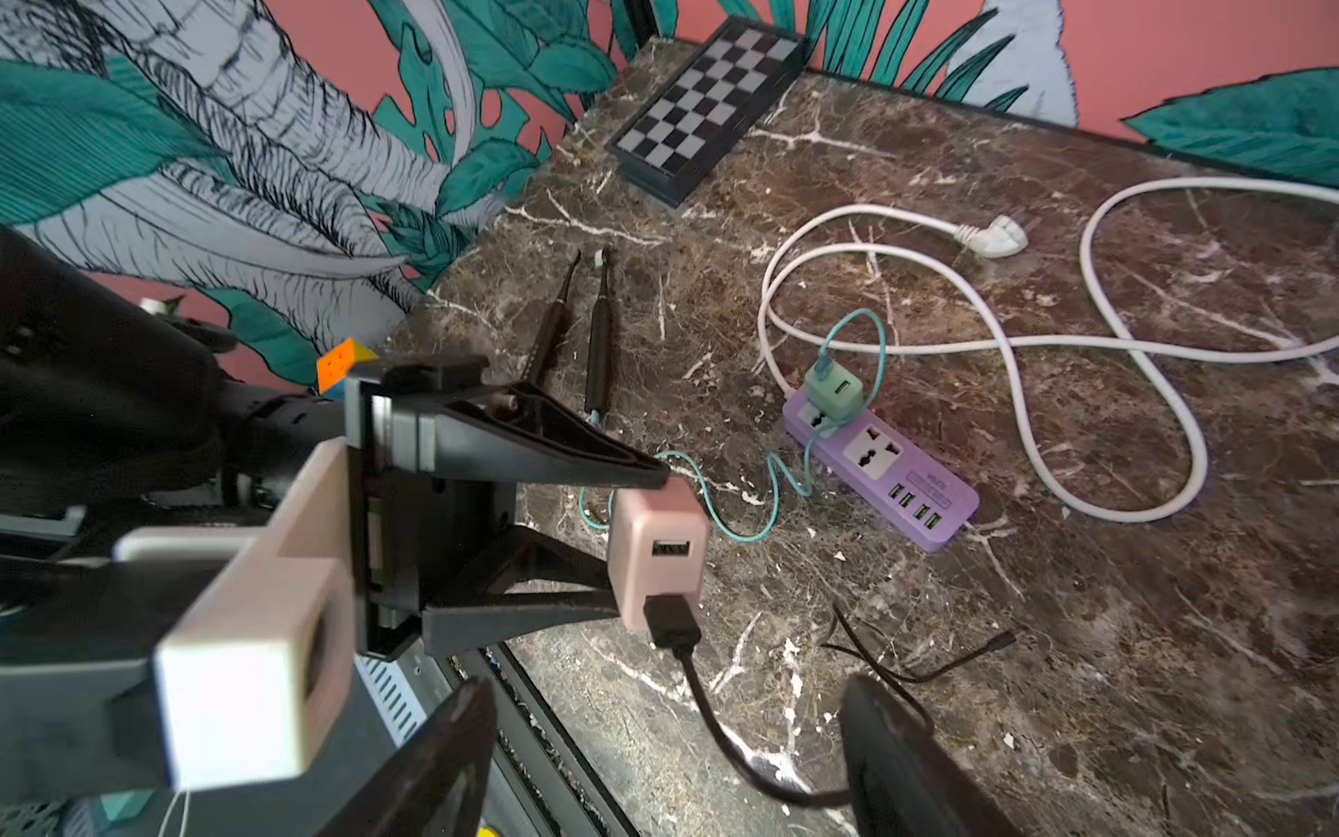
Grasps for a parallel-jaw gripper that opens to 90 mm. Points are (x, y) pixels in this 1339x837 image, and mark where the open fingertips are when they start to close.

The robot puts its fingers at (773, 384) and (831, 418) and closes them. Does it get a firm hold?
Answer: No

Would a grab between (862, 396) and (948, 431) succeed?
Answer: No

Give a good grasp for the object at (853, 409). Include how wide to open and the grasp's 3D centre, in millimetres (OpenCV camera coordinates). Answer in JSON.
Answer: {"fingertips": [[800, 356], [884, 391]], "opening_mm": 65, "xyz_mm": [132, -40, 348]}

